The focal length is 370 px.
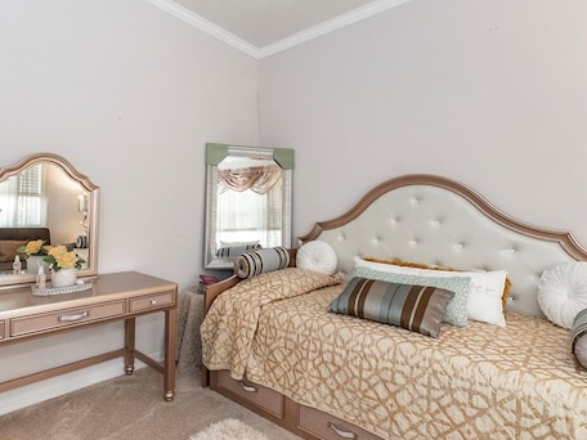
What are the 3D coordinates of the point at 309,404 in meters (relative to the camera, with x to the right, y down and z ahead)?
(0.07, 0.91, 1.83)

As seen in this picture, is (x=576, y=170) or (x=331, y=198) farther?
(x=331, y=198)

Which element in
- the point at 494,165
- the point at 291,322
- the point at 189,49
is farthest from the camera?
the point at 189,49

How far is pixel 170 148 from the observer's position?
2.62 metres

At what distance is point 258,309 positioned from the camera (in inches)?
80.9

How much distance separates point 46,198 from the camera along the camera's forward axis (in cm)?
192

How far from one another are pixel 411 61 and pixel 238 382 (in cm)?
238

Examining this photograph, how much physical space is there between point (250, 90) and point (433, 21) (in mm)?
1536

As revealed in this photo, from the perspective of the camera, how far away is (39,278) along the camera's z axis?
1.76 metres

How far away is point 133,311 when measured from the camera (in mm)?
1898

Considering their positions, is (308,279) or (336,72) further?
(336,72)

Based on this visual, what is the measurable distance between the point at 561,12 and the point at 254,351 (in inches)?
97.9

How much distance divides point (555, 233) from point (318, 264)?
1.39 meters

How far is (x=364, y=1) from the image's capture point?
2693mm

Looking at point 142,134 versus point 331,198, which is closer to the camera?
point 142,134

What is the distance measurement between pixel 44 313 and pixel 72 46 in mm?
1572

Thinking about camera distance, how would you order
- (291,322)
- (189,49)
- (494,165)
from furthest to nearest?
(189,49) → (494,165) → (291,322)

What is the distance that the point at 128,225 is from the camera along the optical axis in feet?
7.80

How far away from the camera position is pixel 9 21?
70.9 inches

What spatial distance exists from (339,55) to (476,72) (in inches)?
39.7

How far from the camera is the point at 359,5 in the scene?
108 inches

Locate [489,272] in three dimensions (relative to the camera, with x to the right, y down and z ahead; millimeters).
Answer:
(1085, 294, 2203)

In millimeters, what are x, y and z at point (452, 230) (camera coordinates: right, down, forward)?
(973, 69, 2414)
